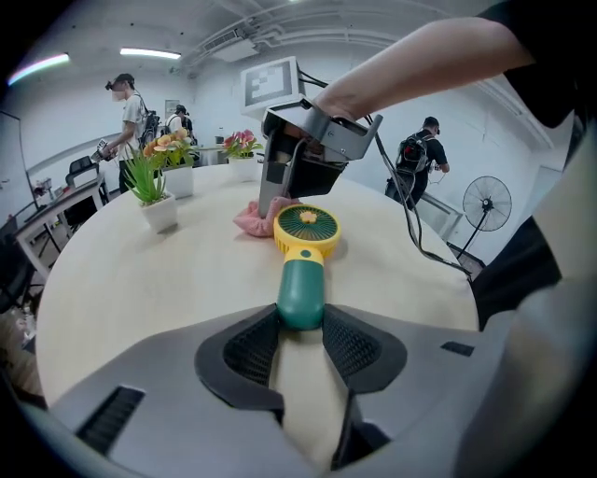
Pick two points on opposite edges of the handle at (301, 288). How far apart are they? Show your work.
Real size: about 3.4 cm
Edge pixels: (280, 288), (324, 288)
Size in pixels = 324 - 280 = 44 px
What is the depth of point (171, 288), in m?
0.108
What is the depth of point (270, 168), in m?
0.149
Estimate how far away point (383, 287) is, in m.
0.149
